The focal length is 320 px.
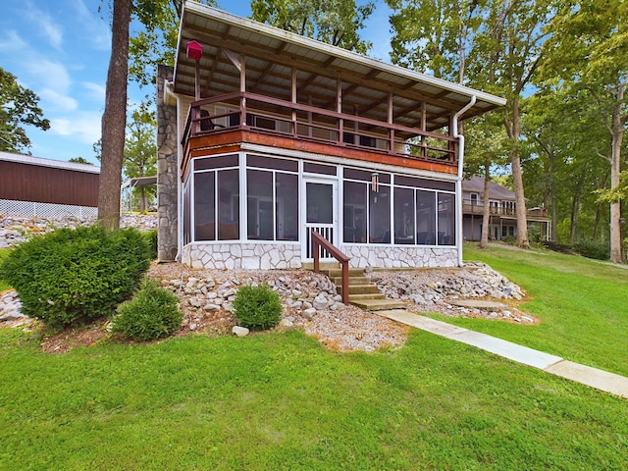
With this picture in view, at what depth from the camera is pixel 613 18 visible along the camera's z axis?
11.9m

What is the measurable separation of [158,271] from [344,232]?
185 inches

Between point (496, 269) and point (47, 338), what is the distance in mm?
13473

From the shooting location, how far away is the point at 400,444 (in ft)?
8.58

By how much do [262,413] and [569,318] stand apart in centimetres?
728

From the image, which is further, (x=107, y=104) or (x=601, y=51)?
(x=601, y=51)

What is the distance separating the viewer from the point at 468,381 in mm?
3600

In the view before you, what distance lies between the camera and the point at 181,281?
622cm

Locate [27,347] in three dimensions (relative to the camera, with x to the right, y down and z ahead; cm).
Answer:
(-398, 156, 451)

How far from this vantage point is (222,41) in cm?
740

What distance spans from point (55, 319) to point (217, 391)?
3217mm

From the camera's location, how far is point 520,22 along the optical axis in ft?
58.9

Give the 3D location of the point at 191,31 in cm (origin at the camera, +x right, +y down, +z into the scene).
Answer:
(-266, -443, 705)

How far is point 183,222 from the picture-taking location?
962cm

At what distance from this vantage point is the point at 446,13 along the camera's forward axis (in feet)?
58.9

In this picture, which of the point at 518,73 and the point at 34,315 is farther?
the point at 518,73

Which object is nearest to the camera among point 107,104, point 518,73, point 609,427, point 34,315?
point 609,427

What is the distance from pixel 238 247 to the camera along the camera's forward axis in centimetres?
749

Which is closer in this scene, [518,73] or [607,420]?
[607,420]

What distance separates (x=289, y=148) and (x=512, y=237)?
28.7 metres

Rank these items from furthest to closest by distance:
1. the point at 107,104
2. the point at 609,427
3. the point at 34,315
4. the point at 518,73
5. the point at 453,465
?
the point at 518,73 > the point at 107,104 > the point at 34,315 > the point at 609,427 > the point at 453,465

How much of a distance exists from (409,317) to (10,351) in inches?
240

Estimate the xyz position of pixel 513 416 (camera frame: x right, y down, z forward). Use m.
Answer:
(1.83, 1.66, 2.97)
